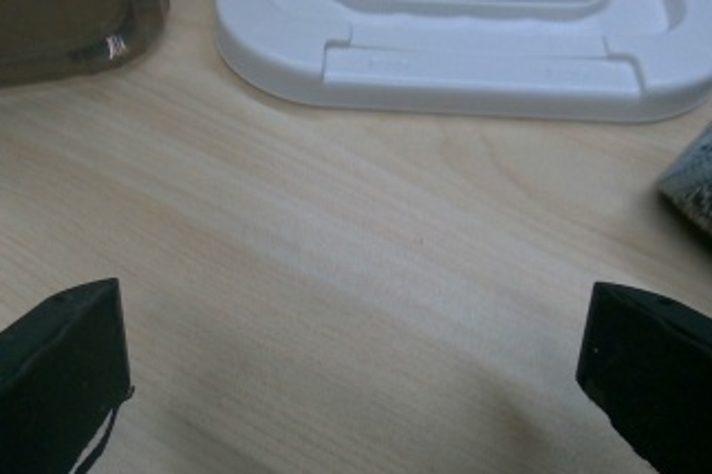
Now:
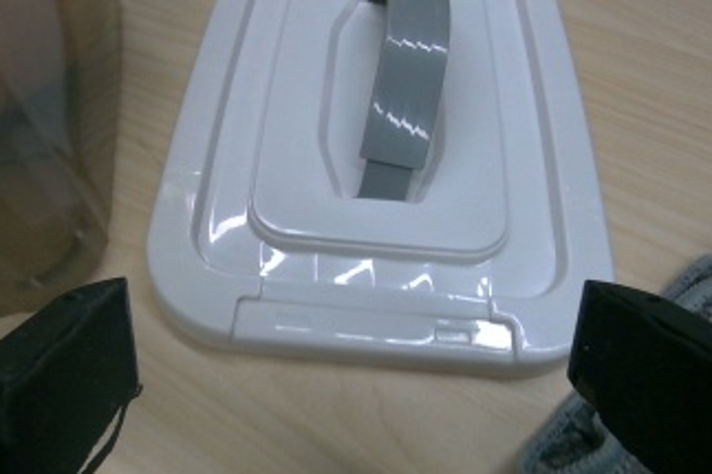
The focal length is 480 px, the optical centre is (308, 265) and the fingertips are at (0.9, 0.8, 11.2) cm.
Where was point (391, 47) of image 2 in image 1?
out of view
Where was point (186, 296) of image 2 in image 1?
[267, 39]
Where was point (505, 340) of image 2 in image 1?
[628, 77]
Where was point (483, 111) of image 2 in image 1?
out of view
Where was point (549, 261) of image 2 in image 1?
[661, 5]
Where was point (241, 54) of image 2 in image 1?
out of view
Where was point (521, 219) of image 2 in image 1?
out of view
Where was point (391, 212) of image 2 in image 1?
out of view
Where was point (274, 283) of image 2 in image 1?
[365, 28]
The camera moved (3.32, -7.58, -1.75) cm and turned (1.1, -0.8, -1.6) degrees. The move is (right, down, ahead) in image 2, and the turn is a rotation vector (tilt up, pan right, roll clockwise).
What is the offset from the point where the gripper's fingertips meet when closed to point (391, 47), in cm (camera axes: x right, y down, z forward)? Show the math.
Same point in image 1: out of view, so can't triangulate
Estimated depth ≈ 17.3 cm
Right of the camera = (x - centre x) × depth / focal length = (391 - 308) × 17.3 / 480 = 3.0 cm
Down from the camera = (y - centre y) × depth / focal length = (47 - 265) × 17.3 / 480 = -7.9 cm
Offset = (right, down, depth) - fingertips = (3.0, -7.9, 17.3) - (0.9, 0.8, 11.2) = (2.1, -8.7, 6.1) cm
Between the fingers? no
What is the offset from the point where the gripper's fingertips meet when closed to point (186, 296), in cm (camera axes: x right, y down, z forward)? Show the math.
Same point in image 1: (267, 39)
Lens distortion: small
Corrected for the turn = (267, 39) rotated by (-1.1, 0.8, 1.6) degrees = (280, 49)
Parallax in y = 49 - 296 = -247 px
Pixels from centre = 49 - 265 = -216 px
Depth = (focal length × move down - pixels from centre × move ahead) / parallax = (480 × (-7.58) - (-216) × (-1.75)) / (-247) = (-3638.4 - 378) / (-247) = -4016.4 / (-247) = 16.3 cm
Right of the camera = (x - centre x) × depth / focal length = (186 - 308) × 16.3 / 480 = -4.1 cm
Down from the camera = (y - centre y) × depth / focal length = (296 - 265) × 16.3 / 480 = 1.1 cm
Offset = (right, down, depth) - fingertips = (-4.1, 1.1, 16.3) - (0.9, 0.8, 11.2) = (-5.0, 0.3, 5.1) cm
Between the fingers? no
